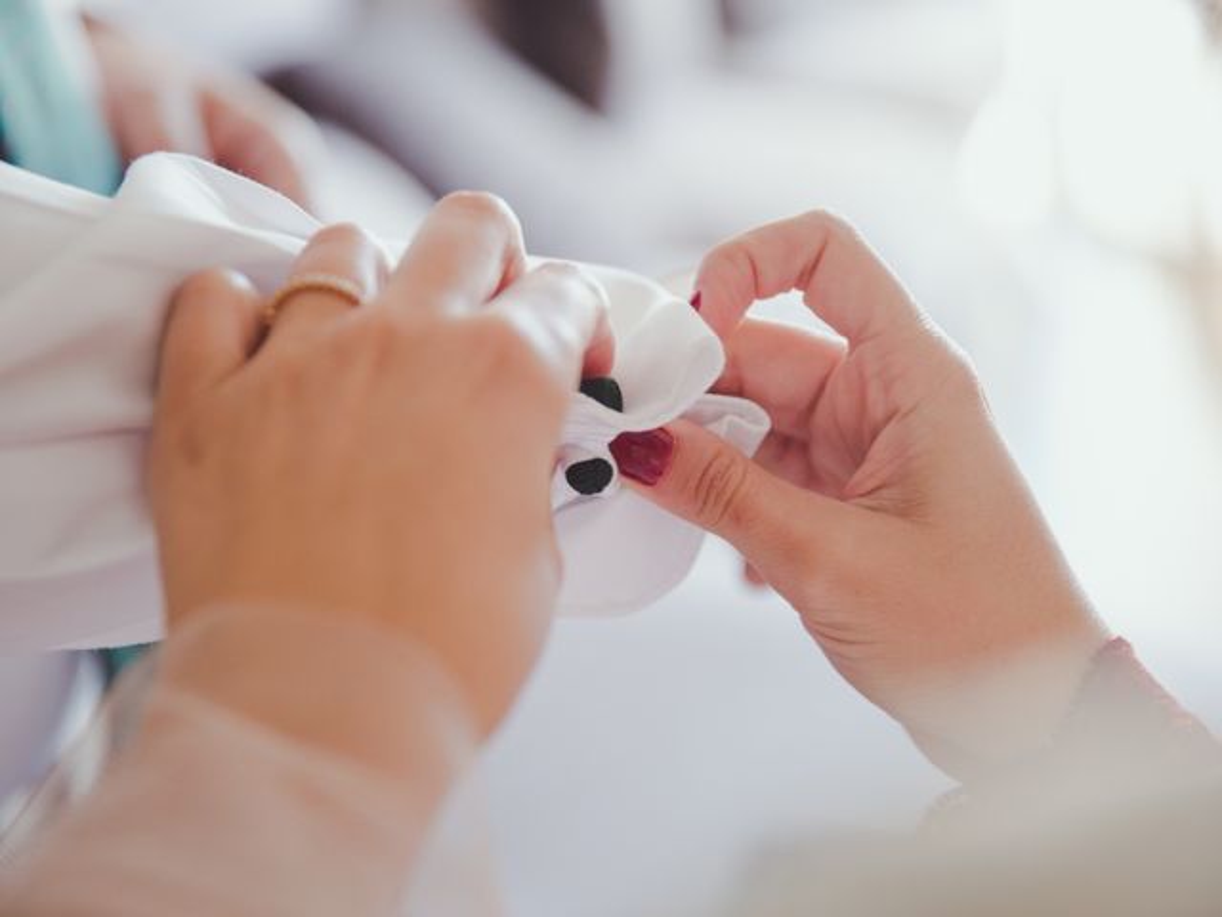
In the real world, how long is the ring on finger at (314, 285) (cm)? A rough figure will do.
That's around 2 centimeters.
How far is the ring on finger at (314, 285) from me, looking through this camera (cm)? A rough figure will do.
I'd estimate 36 centimeters.
